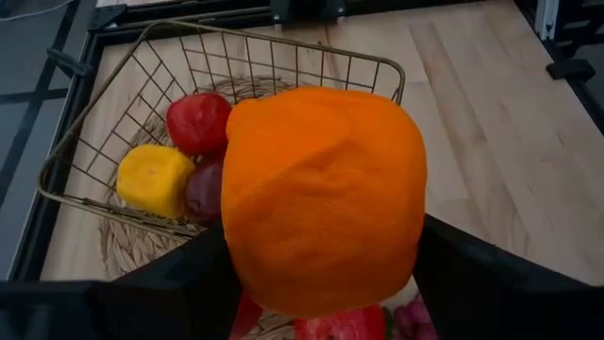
Edge to edge, how wide is the orange at pixel [324, 173]? -> Roughly 5 cm.
What's the distance from my viewpoint to the red fruit at pixel [198, 113]? -> Roughly 34 cm.
Looking at this photo, what's the depth of the orange at pixel [324, 173]? -> Roughly 8 cm.
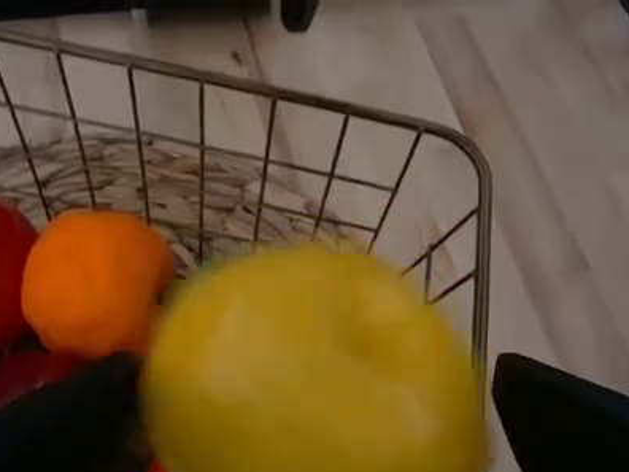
What's the distance from my viewpoint to the basket? -> Roughly 32 cm.
Looking at this photo, what's the depth of the orange at pixel [100, 269]? -> Roughly 22 cm.
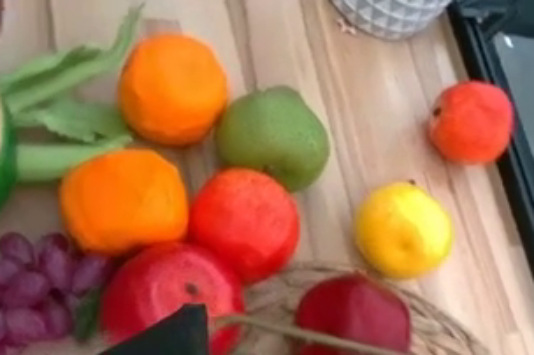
What's the distance from my viewpoint to the orange at pixel [174, 78]? -> Roughly 37 cm.
Looking at this photo, what's the depth of the red apple at pixel [350, 310]? -> Roughly 35 cm.
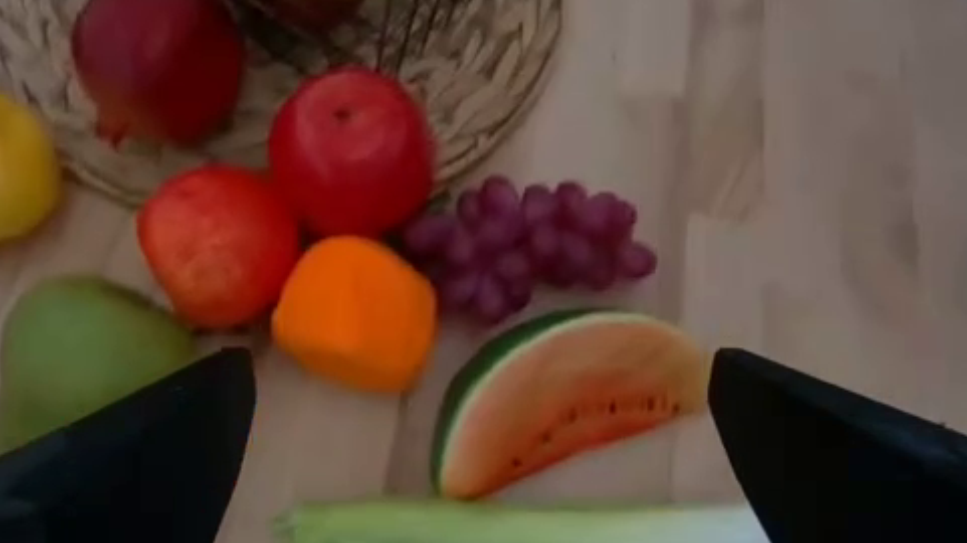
What's the distance from my viewpoint to the red fruit at pixel [352, 145]? -> Roughly 28 cm.
Looking at this photo, what's the depth of the watermelon slice? -> Roughly 30 cm.
